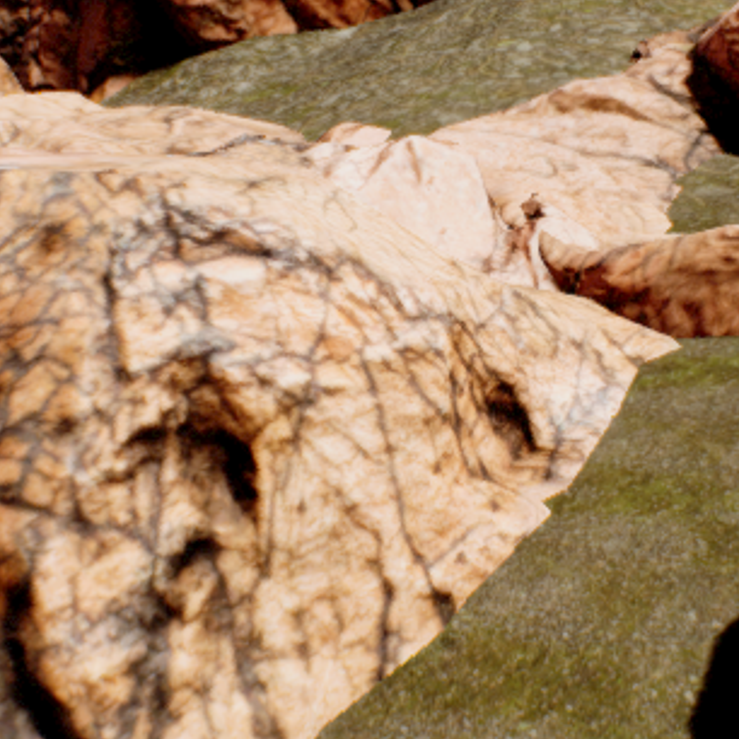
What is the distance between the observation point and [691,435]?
11130mm

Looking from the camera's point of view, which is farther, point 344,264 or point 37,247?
point 344,264

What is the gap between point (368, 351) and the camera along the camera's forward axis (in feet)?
33.4

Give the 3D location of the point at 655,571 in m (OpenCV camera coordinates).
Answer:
(3.44, 2.36, 9.31)

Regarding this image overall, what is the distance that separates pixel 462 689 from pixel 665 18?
31615 mm

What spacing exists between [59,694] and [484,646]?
4.30 meters

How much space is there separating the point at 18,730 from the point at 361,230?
684cm

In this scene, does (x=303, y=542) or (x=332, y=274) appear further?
(x=332, y=274)

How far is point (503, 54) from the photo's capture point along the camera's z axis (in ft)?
101

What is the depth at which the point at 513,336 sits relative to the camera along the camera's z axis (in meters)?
12.4

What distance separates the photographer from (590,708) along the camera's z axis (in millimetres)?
8217

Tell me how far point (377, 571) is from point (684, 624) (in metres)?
3.58

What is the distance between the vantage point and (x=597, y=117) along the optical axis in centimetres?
2213

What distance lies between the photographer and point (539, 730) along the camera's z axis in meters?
8.30

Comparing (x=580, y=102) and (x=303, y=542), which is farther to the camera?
(x=580, y=102)

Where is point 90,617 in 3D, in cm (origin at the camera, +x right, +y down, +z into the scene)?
(-254, 224, 845)

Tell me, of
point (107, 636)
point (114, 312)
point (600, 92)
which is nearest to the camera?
point (107, 636)

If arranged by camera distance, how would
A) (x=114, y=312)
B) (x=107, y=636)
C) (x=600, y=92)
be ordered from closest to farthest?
(x=107, y=636), (x=114, y=312), (x=600, y=92)

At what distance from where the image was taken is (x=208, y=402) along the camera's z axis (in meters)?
9.32

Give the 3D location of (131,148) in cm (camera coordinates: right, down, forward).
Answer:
(-709, -683, 2419)

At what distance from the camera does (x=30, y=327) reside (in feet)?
30.1

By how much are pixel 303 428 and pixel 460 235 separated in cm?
832

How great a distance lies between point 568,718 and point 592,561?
208 centimetres
